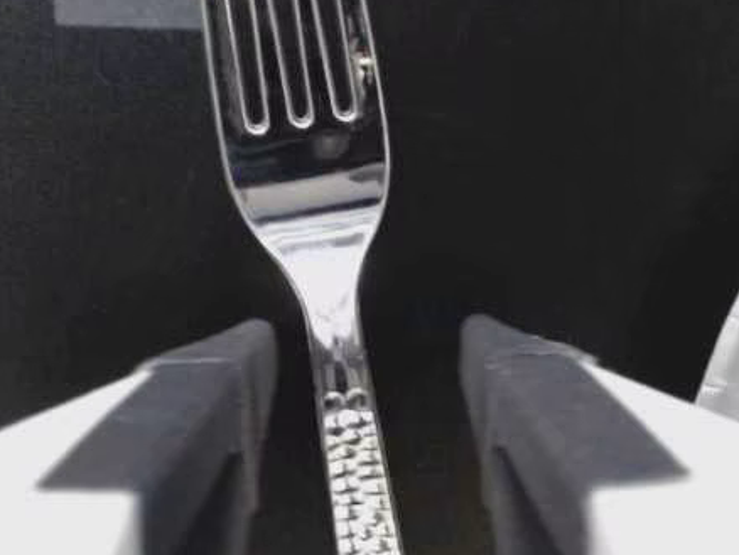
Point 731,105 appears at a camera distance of 16.6 centimeters.
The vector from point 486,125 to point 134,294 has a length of 5.9 centimeters.
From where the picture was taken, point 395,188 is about 16.4 centimeters away.
